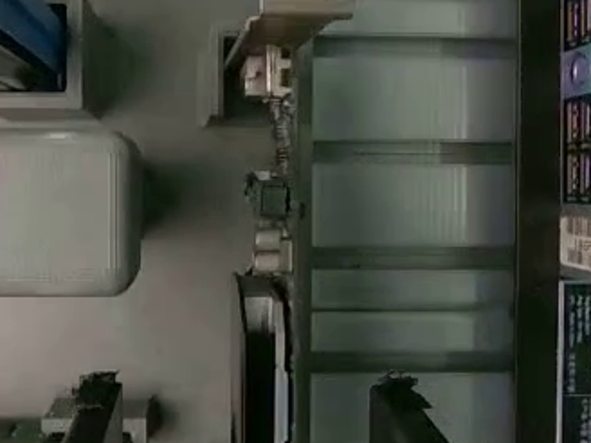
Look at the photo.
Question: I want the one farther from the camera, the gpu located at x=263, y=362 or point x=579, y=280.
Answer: Point x=579, y=280.

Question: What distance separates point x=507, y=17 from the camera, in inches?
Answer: 10.8 inches.

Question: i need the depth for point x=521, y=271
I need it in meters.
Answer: 0.266 meters.

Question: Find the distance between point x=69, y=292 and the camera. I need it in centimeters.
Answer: 12.0 centimeters.

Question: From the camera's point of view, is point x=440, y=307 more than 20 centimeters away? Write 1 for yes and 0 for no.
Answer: 1

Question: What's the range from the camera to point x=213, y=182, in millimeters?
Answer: 260 millimeters.

